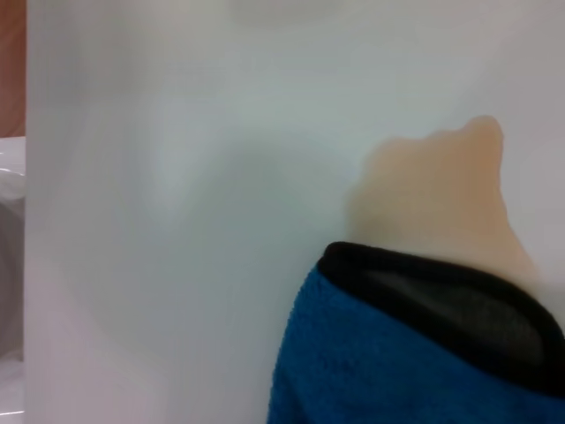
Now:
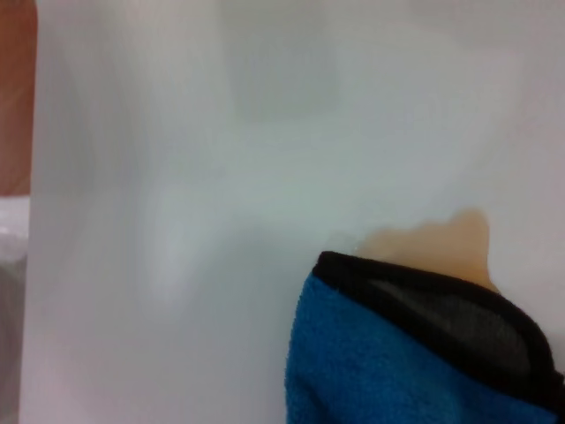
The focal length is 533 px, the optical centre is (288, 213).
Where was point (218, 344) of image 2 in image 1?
[221, 253]
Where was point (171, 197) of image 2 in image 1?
[170, 104]
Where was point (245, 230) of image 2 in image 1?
[247, 138]
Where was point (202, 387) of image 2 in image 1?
[206, 295]
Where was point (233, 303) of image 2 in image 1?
[236, 212]
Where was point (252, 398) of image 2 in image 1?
[256, 305]
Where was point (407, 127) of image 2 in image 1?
[417, 29]
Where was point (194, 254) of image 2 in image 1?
[195, 164]
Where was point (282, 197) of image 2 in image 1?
[285, 104]
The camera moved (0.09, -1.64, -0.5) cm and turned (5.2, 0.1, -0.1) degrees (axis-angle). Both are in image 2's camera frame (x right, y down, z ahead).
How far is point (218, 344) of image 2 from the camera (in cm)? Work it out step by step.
Same point in image 1: (221, 253)
Lens distortion: small
Without the rotation = (221, 253) rotated by (-5.2, -0.1, 0.1) degrees = (219, 302)
Shift in y = 302 - 344 = -42 px
Pixels from centre = 302 - 213 = 89 px
Depth = (focal length * move down - pixels from centre * move ahead) / shift = (533 * (-1.64) - 89 * (-0.5)) / (-42) = (-874.12 - (-44.5)) / (-42) = -829.62 / (-42) = 19.8 cm
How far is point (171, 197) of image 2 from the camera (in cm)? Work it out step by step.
Same point in image 1: (170, 104)
Lens distortion: small
Without the rotation = (170, 104) rotated by (-5.2, -0.1, 0.1) degrees = (171, 153)
Shift in y = 153 - 197 = -44 px
Pixels from centre = 153 - 213 = -60 px
Depth = (focal length * move down - pixels from centre * move ahead) / shift = (533 * (-1.64) - (-60) * (-0.5)) / (-44) = (-874.12 - 30) / (-44) = -904.12 / (-44) = 20.5 cm
